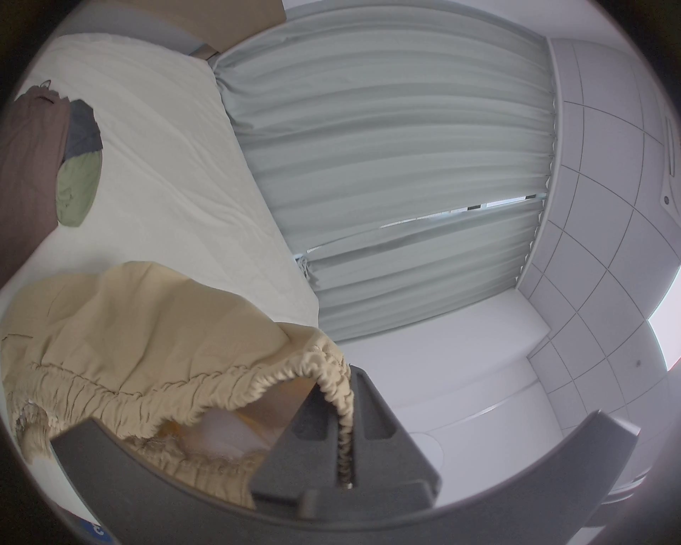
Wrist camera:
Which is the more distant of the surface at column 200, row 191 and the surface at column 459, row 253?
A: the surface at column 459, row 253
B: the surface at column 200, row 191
A
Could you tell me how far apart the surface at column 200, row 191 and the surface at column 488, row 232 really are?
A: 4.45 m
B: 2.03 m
B
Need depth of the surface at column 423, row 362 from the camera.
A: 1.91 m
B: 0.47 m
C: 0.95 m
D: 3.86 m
A
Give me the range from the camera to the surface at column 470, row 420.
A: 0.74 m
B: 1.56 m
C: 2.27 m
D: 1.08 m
B
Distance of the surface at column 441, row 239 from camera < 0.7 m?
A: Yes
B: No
B
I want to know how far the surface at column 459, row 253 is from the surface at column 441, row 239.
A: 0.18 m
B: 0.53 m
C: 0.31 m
C
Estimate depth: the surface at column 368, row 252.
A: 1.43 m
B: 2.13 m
A
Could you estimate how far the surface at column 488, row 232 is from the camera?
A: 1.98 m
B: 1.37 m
B
